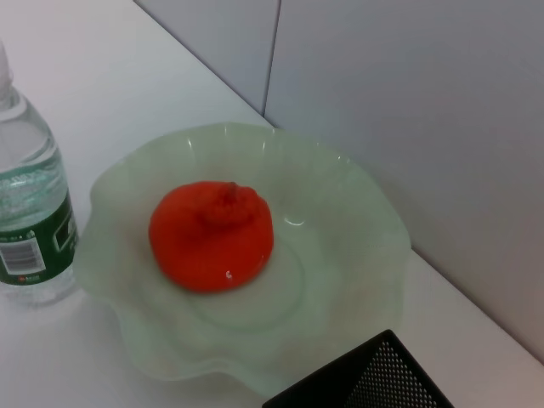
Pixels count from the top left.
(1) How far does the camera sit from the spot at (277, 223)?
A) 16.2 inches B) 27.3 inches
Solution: A)
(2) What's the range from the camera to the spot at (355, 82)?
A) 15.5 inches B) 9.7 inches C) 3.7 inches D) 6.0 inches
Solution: A)
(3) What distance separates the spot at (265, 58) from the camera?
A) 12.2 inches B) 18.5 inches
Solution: B)
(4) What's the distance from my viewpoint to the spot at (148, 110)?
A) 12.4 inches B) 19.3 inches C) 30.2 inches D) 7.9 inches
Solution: B)
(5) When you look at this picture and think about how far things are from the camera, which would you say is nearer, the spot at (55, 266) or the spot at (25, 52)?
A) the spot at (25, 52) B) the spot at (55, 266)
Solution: B)
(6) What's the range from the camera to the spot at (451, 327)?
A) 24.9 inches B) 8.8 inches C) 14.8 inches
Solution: C)
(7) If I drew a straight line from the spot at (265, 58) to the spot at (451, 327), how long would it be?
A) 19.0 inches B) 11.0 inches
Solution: B)
